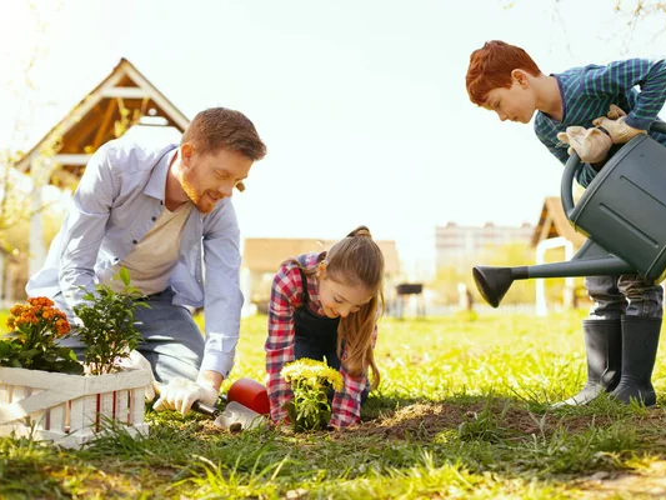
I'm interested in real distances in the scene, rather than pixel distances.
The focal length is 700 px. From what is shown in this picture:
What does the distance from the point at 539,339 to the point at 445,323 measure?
6545 millimetres

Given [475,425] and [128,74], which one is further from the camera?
[128,74]

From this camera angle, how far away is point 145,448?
6.95 feet

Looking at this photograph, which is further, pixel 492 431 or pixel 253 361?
pixel 253 361

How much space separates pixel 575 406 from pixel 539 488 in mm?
978

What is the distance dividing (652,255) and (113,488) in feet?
5.93

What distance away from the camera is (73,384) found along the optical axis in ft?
6.93

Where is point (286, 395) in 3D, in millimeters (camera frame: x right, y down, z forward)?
(-177, 558, 2675)

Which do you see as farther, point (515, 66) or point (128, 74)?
point (128, 74)

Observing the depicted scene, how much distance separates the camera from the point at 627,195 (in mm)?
2352

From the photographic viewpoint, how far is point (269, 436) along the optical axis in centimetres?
237

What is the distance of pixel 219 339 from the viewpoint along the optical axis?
9.48 feet

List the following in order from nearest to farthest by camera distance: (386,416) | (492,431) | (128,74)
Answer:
(492,431)
(386,416)
(128,74)

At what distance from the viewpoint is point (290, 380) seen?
2634 mm

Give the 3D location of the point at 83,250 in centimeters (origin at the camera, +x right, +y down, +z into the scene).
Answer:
(-105, 0, 295)

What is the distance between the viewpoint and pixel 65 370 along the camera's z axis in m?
2.24

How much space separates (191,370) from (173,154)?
102cm

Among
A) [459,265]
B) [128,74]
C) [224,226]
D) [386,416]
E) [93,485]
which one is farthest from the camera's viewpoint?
[459,265]

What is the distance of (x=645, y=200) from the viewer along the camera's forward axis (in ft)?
7.61

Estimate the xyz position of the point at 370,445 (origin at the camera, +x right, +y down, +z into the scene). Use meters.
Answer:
(0.12, 0.63, 2.23)

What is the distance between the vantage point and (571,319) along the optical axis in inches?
391

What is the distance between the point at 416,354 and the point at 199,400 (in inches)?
126

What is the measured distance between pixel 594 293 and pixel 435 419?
93cm
